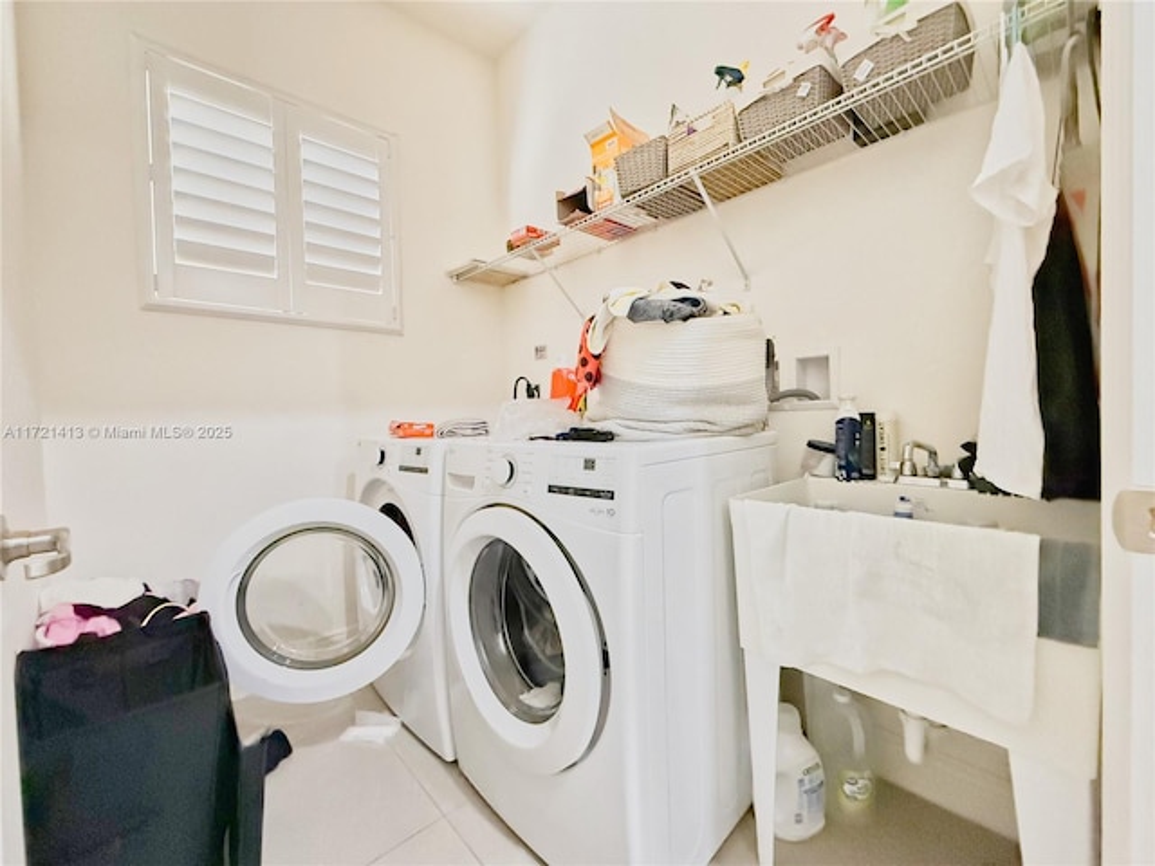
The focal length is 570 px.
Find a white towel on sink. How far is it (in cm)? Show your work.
Location: (897, 598)
Edge pixels: (742, 554), (1034, 641)
Size in pixels = sqrt((1034 - 742)^2 + (641 - 554)^2) = 305 px
Real size: about 57.5 cm
Depth = focal length * real size / size in pixels = 570 * 57.5 / 305 = 107.5 cm
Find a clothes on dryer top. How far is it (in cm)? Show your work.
Location: (654, 309)
Edge pixels: (591, 322), (739, 302)
Size in pixels = sqrt((739 - 591)^2 + (322 - 302)^2) = 149 px
Real size: about 36.5 cm
Depth = focal length * real size / size in pixels = 570 * 36.5 / 149 = 139.6 cm
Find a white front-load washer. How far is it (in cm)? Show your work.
Location: (421, 518)
Edge pixels: (399, 439), (446, 760)
Size in pixels = sqrt((446 - 399)^2 + (760 - 439)^2) = 324 px
Real size: about 95.9 cm
Depth = focal length * real size / size in pixels = 570 * 95.9 / 324 = 168.7 cm
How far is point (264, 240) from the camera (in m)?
2.066
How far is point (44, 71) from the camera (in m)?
1.712
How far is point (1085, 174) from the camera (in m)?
1.166
